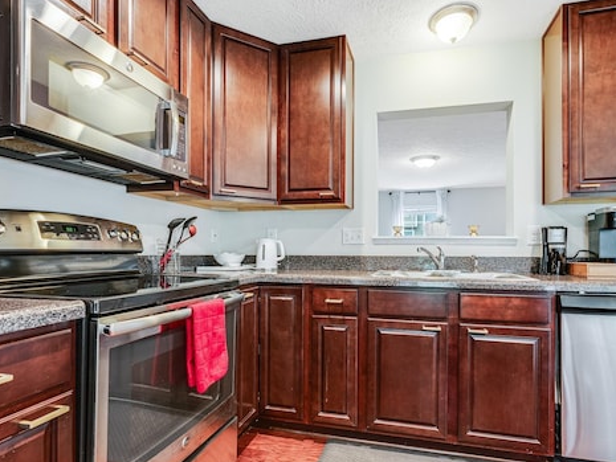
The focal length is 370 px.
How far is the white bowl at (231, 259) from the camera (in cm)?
244.5
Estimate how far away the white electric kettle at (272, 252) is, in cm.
238.1
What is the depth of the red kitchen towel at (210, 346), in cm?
136.7
